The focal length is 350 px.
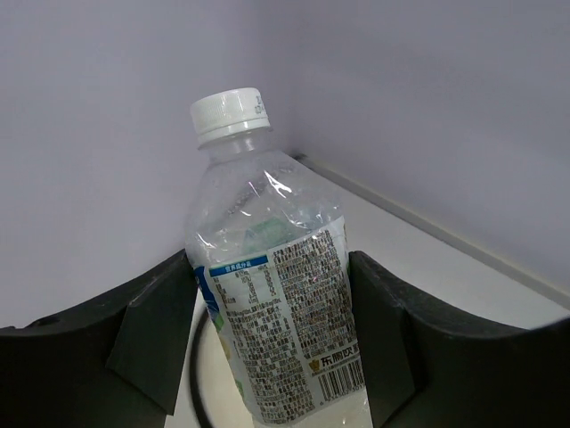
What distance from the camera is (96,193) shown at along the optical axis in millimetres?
414

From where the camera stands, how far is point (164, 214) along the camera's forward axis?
53.1 cm

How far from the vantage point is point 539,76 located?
423mm

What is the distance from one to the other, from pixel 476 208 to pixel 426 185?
9.2 centimetres

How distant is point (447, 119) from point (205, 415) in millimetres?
506

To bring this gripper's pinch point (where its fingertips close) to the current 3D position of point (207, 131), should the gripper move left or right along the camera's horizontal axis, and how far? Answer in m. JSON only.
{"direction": "left", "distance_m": 0.023}

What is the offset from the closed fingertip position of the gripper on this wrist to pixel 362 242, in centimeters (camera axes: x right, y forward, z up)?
(14.2, 48.0, -2.5)

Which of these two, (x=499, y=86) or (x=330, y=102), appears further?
(x=330, y=102)

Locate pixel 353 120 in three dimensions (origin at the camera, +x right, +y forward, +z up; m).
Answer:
(0.121, 0.641, 0.181)

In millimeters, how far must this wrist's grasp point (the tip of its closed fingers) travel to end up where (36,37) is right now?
300

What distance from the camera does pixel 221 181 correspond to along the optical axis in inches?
5.06

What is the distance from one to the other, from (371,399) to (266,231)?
6.4 centimetres

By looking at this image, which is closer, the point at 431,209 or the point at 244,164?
the point at 244,164

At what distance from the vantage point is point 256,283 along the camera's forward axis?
0.381ft

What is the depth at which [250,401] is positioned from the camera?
0.418 ft

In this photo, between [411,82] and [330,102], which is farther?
[330,102]

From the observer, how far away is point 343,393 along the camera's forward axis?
127 mm

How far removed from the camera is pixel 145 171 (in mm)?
458

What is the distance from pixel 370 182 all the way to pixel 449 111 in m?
0.223

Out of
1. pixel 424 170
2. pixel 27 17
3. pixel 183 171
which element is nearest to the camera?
pixel 27 17

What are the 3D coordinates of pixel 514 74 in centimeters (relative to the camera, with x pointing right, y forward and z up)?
(28.8, 43.8, 18.4)

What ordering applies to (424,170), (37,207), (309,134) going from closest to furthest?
(37,207) → (424,170) → (309,134)

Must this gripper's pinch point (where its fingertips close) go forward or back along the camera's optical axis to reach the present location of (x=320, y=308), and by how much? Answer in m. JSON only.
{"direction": "back", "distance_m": 0.028}

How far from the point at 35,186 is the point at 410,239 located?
563mm

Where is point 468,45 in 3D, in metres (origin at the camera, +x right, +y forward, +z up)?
(0.236, 0.449, 0.225)

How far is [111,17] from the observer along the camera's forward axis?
12.95 inches

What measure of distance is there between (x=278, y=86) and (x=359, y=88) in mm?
139
